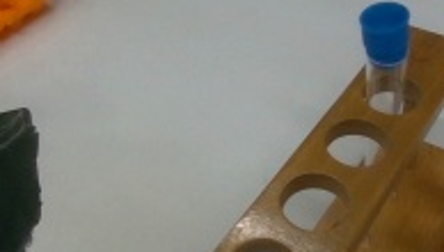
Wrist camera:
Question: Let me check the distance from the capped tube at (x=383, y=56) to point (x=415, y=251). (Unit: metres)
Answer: 0.103 meters

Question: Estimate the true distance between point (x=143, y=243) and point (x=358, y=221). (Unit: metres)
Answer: 0.137 meters

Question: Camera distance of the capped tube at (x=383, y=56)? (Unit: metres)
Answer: 0.166 meters

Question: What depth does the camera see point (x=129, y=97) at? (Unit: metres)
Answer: 0.343 meters

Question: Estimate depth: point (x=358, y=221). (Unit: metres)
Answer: 0.158 meters

